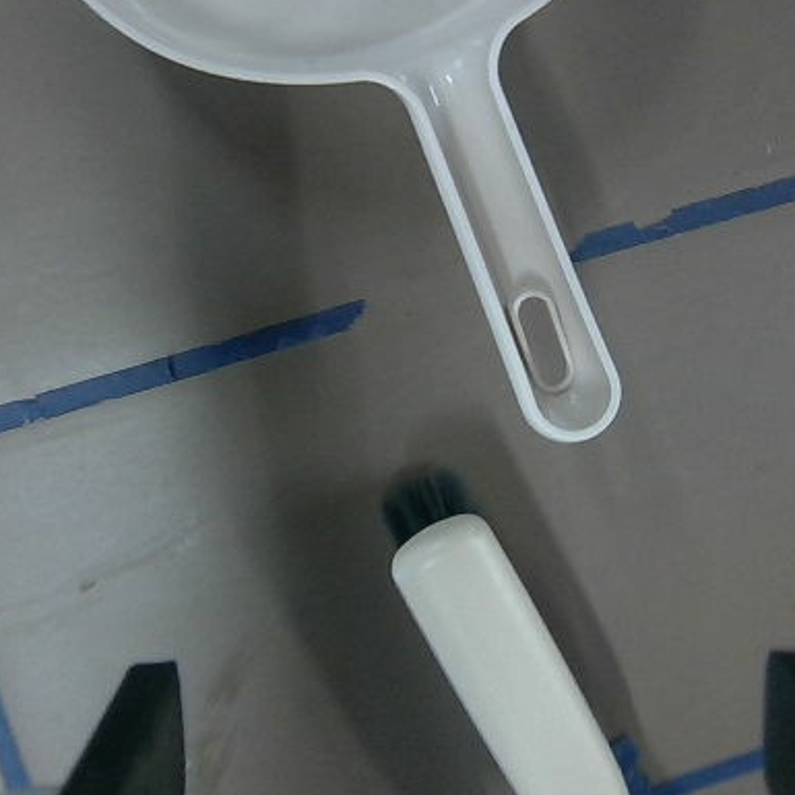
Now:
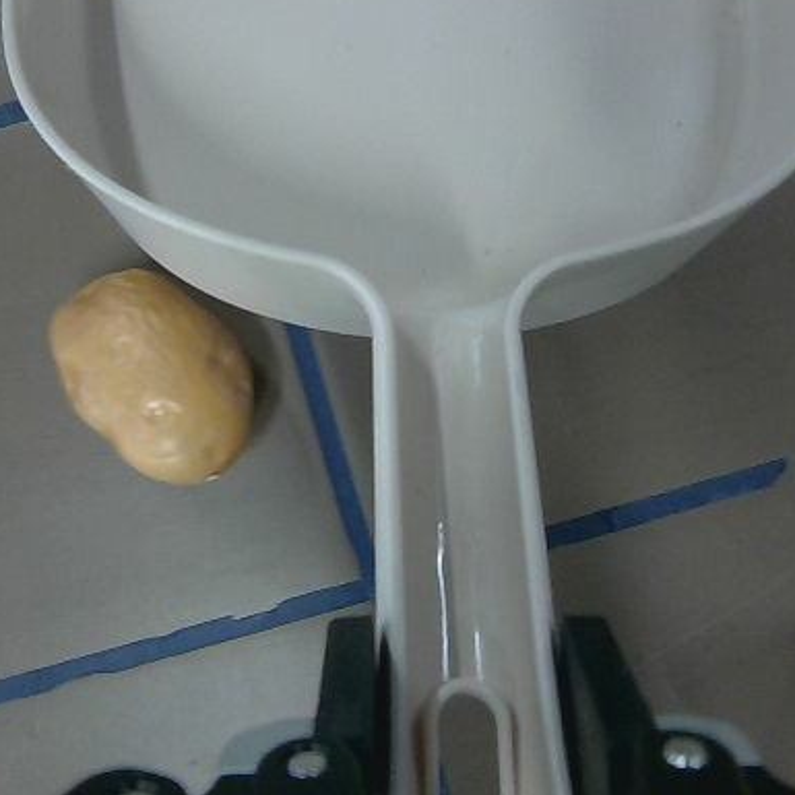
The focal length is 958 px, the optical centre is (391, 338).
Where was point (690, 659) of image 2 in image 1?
[259, 513]
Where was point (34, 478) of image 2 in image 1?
out of view
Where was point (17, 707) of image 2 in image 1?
out of view
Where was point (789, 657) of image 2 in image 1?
[365, 508]
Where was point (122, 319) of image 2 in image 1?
out of view
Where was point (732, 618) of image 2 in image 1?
[303, 469]
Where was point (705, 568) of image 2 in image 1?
[274, 418]
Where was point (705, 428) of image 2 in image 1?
[274, 266]
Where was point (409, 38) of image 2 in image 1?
out of view
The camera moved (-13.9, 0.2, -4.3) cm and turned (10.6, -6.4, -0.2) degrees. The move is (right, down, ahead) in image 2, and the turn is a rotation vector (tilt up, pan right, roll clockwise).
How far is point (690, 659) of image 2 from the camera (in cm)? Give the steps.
Match in image 1: (259, 513)
Lens distortion: small
Without the rotation = (259, 513) rotated by (-10.6, 6.4, 0.2) degrees = (362, 702)
Disparity in x = 362 - 690 = -328 px
Pixels from centre = 362 - 391 = -29 px
Depth = (focal length · move right - pixels from centre · move ahead) / disparity = (958 · (-13.9) - (-29) · (-4.3)) / (-328) = (-13316.2 - 124.7) / (-328) = -13440.9 / (-328) = 41.0 cm
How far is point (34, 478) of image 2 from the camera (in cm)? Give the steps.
Match in image 1: out of view, so can't triangulate
Depth by eye ≈ 41.2 cm
